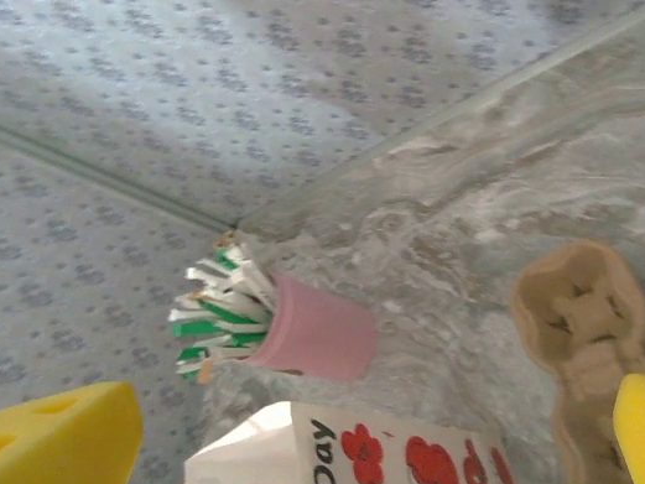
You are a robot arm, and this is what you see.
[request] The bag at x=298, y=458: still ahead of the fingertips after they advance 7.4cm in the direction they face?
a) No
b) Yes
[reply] b
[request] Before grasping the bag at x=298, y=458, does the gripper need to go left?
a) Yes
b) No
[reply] a
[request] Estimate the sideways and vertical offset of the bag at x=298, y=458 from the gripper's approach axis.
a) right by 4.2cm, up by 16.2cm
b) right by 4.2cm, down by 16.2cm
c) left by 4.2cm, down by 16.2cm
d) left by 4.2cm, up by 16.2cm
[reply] c
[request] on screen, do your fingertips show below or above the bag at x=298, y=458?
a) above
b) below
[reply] a
